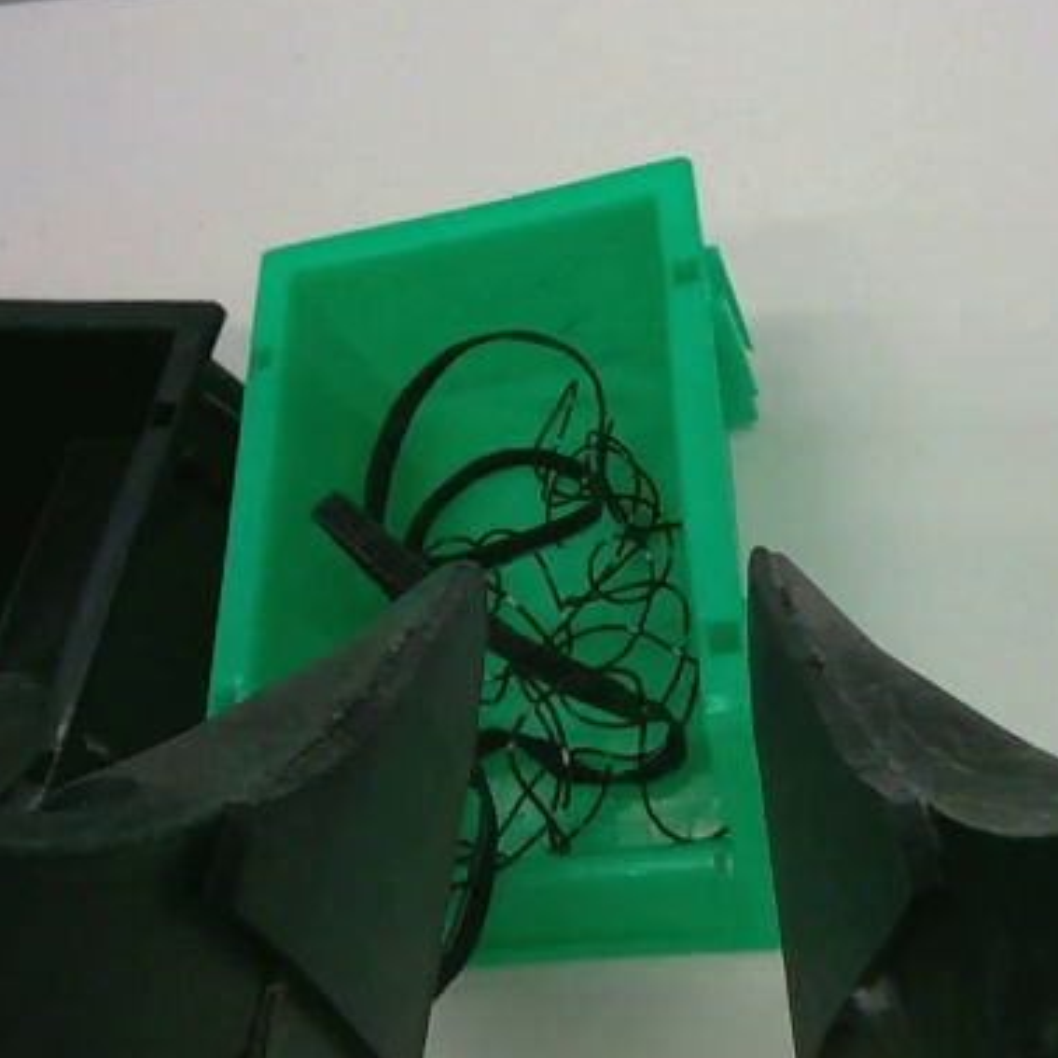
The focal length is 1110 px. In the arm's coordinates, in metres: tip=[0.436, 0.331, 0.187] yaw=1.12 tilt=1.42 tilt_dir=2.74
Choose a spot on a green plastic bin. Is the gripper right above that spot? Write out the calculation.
Green plastic bin: pixel (600, 264)
Where the gripper would land: (805, 817)
Gap right in the picture ≈ -0.032 m
Gap up in the picture ≈ 0.128 m
Picture right, in the arm's axes = (cos(yaw), sin(yaw)) = (cos(1.12), sin(1.12)) = (0.436, 0.900)
Picture up, in the arm's axes = (-sin(yaw), cos(yaw)) = (-0.900, 0.436)
Move = gap right × picture right + gap up × picture up = -0.032 × (0.436, 0.900) + 0.128 × (-0.900, 0.436) = (-0.129, 0.027) m
Goal = tip + move = (0.436, 0.331) + (-0.129, 0.027) = (0.307, 0.358) m
Length of the move = √((-0.129)² + 0.027²) = 0.132 m
Lined up (within 0.02 m)? 0.132 ≥ 0.02, so no
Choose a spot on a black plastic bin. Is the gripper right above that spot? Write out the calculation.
Black plastic bin: pixel (51, 440)
Where the gripper would land: (805, 817)
Gap right in the picture ≈ -0.245 m
Gap up in the picture ≈ 0.134 m
Picture right, in the arm's axes = (cos(yaw), sin(yaw)) = (cos(1.12), sin(1.12)) = (0.436, 0.900)
Picture up, in the arm's axes = (-sin(yaw), cos(yaw)) = (-0.900, 0.436)
Move = gap right × picture right + gap up × picture up = -0.245 × (0.436, 0.900) + 0.134 × (-0.900, 0.436) = (-0.227, -0.162) m
Goal = tip + move = (0.436, 0.331) + (-0.227, -0.162) = (0.209, 0.169) m
Length of the move = √((-0.227)² + (-0.162)²) = 0.279 m
Lined up (within 0.02 m)? 0.279 ≥ 0.02, so no
